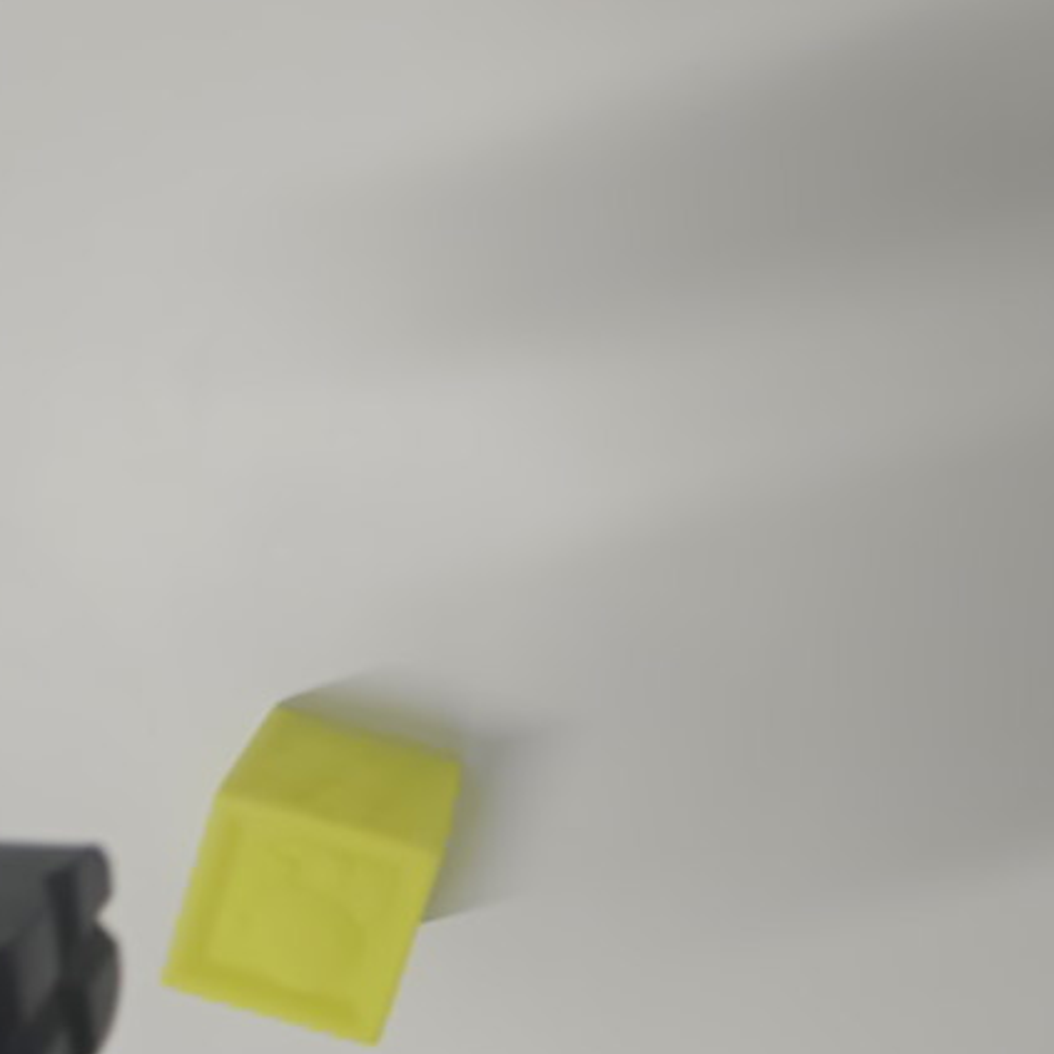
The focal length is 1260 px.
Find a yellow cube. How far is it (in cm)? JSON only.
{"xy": [332, 811], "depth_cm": 30.4}
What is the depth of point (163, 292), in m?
0.32
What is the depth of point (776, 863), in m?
0.36
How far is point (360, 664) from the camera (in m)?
0.34
